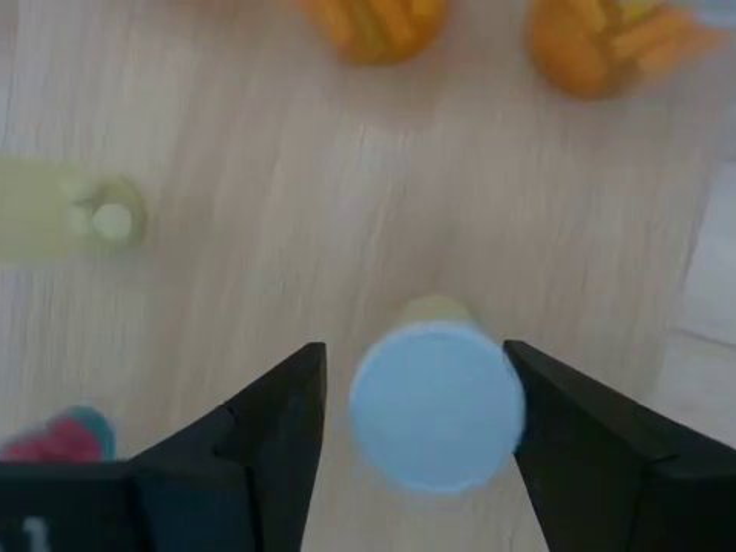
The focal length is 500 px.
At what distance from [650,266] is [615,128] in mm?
36

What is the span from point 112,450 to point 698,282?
200 mm

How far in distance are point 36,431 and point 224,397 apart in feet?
0.173

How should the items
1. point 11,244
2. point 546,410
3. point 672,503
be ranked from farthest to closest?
point 11,244 > point 546,410 > point 672,503

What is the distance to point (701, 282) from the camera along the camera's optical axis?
0.167 meters

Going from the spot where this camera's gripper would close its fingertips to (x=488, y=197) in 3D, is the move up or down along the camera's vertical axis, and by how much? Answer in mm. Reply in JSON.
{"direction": "up", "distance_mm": 40}

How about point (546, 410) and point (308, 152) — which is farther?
point (308, 152)

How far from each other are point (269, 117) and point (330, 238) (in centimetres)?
3.8

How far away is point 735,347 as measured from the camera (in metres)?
0.167

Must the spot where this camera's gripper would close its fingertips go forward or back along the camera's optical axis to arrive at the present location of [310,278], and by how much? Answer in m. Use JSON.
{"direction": "forward", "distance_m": 0.032}

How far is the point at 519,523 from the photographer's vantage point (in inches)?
5.49

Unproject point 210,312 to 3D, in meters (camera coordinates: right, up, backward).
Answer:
(-0.048, -0.011, -0.150)

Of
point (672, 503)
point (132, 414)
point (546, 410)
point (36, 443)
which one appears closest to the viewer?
point (672, 503)

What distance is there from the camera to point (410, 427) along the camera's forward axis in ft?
0.254

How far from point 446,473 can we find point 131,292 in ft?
0.391

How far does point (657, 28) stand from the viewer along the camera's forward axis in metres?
0.115

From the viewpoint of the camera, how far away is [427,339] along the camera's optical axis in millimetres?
76

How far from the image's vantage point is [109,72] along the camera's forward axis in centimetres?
14.8

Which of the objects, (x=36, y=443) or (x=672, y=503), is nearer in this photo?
(x=672, y=503)

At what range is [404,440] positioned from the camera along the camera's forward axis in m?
0.078

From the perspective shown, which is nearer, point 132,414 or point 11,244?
point 11,244

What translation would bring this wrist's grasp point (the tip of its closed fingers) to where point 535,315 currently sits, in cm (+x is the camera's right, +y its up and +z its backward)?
(3.4, 0.9, -2.3)

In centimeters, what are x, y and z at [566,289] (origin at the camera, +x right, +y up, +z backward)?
(5.2, -0.3, -13.0)

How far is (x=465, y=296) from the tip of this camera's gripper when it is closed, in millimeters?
33

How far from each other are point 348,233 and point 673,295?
0.282 feet

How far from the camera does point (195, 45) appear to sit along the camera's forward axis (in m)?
0.143

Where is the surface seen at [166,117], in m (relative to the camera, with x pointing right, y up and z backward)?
(-0.059, 0.047, -0.146)
